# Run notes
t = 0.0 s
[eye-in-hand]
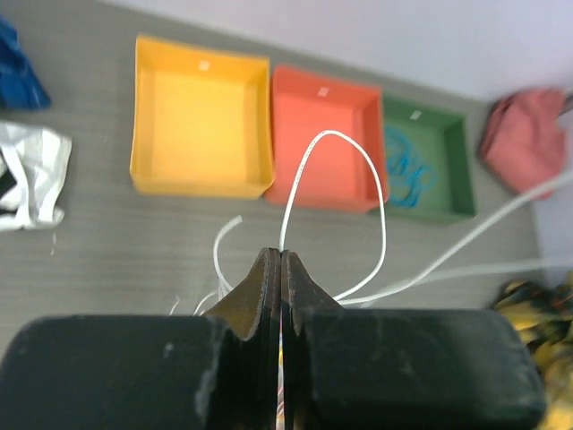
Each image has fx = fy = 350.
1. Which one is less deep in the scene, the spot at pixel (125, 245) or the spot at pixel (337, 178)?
the spot at pixel (125, 245)
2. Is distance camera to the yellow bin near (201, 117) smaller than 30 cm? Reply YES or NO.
NO
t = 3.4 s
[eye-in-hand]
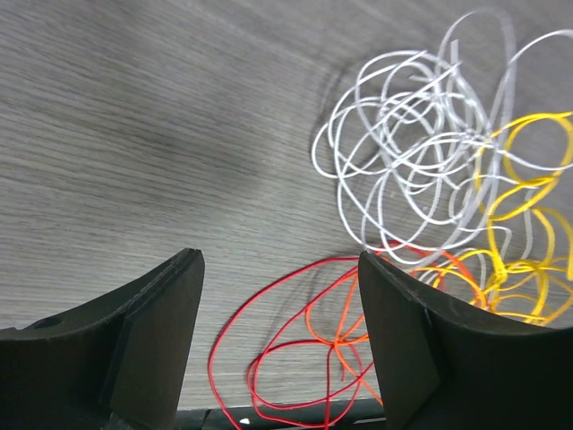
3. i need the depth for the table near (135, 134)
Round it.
16 cm
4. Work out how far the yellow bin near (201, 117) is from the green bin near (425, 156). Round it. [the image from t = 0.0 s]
41 cm
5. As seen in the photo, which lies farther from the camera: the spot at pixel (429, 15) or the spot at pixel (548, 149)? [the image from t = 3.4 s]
the spot at pixel (548, 149)
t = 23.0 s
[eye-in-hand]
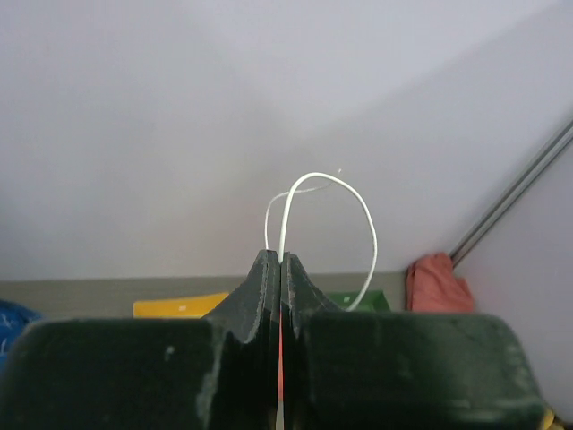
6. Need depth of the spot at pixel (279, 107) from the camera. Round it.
56 cm
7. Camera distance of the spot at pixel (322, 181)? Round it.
69 cm
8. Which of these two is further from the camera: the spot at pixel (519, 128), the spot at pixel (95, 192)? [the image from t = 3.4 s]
the spot at pixel (519, 128)
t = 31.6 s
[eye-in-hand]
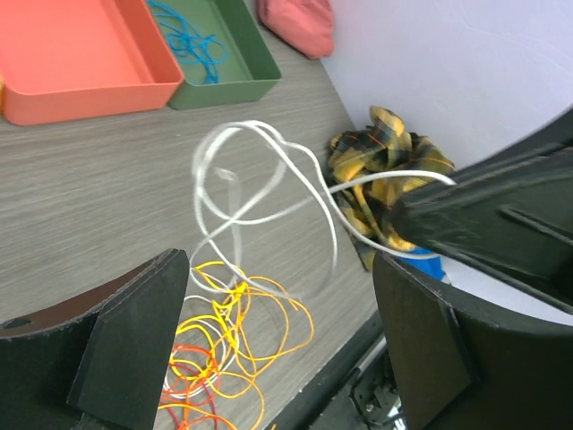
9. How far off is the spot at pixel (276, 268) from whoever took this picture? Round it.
49 cm
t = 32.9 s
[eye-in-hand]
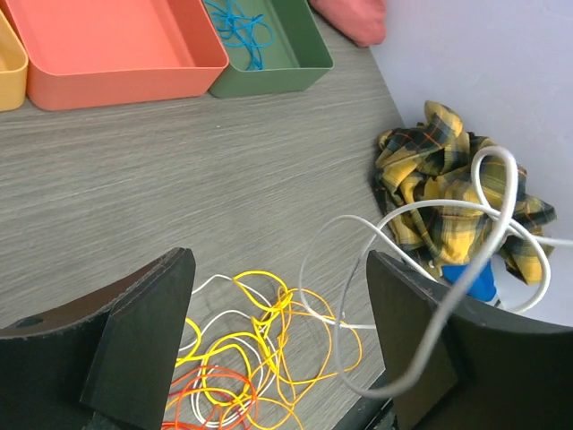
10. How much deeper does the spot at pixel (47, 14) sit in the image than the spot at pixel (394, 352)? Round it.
22 cm
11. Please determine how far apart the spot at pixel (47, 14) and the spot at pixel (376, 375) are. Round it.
54 cm
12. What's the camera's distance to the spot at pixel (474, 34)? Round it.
60 cm
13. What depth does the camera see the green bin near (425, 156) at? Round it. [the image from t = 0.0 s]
66 cm
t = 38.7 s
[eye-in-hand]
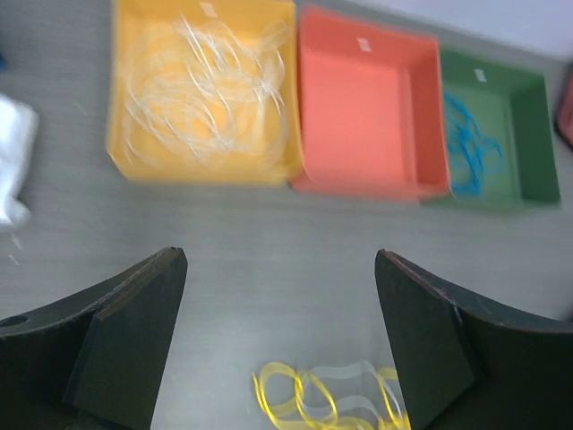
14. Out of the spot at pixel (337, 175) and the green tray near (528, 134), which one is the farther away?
the green tray near (528, 134)
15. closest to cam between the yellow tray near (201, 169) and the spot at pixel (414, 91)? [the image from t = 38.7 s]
the yellow tray near (201, 169)
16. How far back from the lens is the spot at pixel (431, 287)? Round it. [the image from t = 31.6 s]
10 cm
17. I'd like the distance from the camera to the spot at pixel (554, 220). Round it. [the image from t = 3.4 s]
33 cm
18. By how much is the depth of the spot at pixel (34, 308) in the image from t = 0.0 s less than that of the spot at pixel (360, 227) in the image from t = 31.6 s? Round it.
21 cm
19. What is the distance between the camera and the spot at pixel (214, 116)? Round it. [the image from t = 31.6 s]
51 cm
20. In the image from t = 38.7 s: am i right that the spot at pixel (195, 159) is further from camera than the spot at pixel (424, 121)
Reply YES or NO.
NO
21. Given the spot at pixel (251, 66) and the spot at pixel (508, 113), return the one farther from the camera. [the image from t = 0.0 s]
the spot at pixel (508, 113)
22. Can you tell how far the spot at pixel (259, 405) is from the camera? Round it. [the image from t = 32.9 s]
35 cm
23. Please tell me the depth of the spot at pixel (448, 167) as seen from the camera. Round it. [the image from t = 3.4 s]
24 cm
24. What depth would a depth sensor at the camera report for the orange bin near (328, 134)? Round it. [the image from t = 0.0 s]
60 cm
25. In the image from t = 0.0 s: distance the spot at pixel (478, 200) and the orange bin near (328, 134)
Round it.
34 cm
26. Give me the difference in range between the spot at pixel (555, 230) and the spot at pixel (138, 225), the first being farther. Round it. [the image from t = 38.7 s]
17 cm
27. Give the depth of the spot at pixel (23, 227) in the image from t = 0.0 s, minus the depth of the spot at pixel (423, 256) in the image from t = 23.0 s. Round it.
-58 cm
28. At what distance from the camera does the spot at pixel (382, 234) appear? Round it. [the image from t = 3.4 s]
21 cm
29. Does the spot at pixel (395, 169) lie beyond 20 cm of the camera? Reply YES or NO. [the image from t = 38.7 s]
YES
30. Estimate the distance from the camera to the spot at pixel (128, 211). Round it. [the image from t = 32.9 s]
33 cm
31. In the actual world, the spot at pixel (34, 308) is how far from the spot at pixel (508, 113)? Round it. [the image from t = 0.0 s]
86 cm
